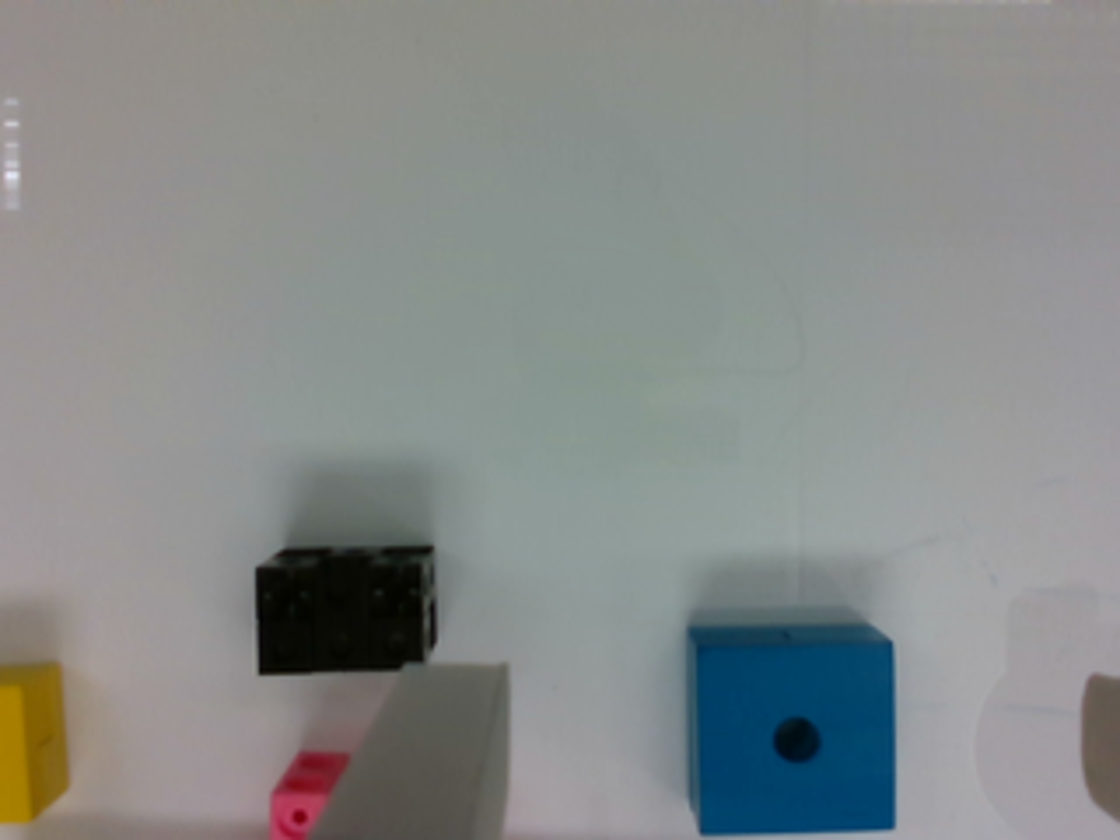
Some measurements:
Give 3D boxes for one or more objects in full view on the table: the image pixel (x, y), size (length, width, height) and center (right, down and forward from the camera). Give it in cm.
black block: [365, 607]; [6.0, 4.0, 3.7]; [-7.5, 6.6, 39.2] cm

